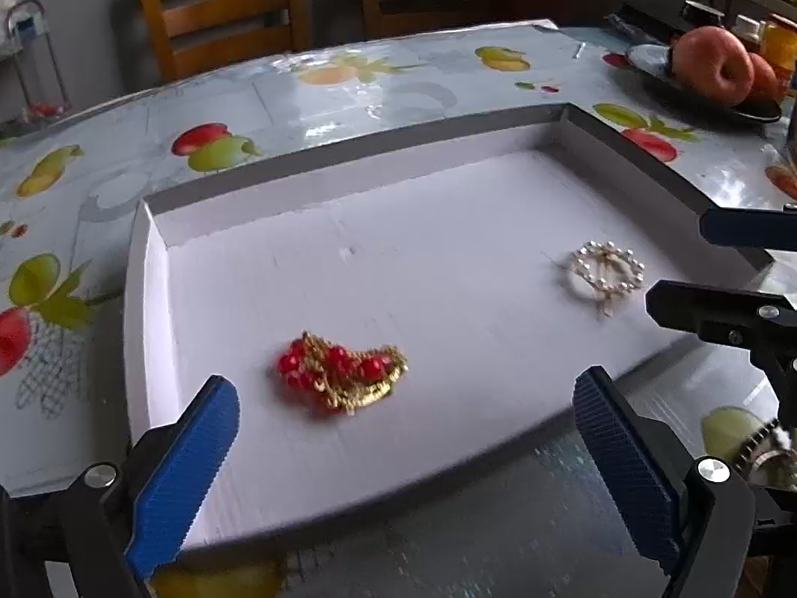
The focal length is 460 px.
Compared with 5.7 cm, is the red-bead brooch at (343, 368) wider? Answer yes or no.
no
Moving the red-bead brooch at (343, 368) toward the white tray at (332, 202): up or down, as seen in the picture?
up
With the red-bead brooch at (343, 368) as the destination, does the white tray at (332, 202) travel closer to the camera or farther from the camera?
closer
